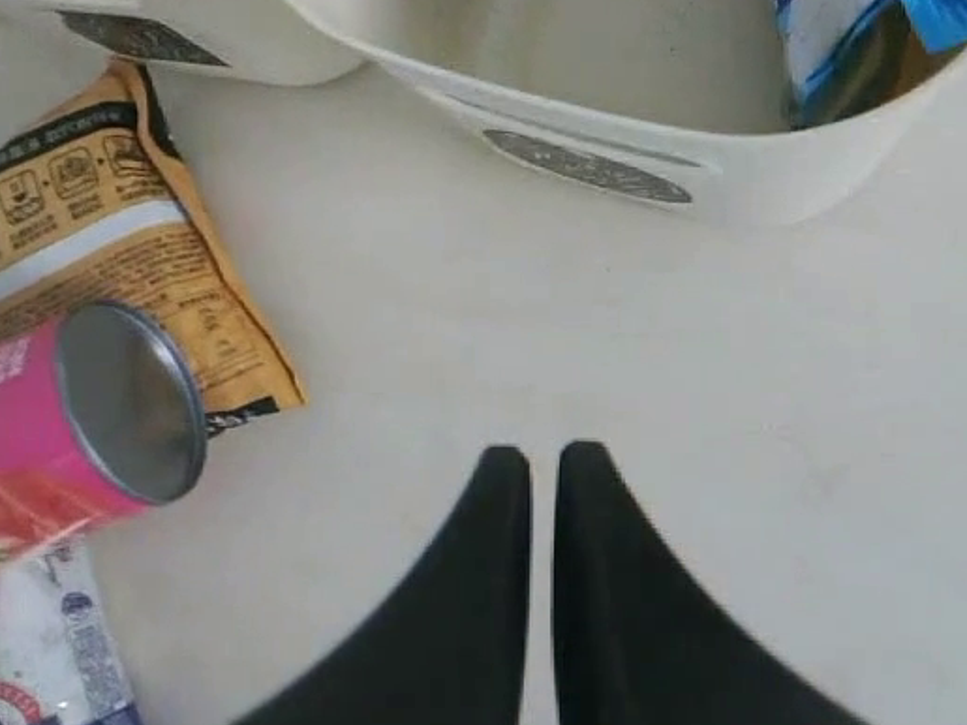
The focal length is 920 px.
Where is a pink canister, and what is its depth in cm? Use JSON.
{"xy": [76, 416], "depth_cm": 27.0}
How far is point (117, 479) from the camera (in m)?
0.275
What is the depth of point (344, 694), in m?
0.065
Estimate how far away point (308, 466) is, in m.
0.354
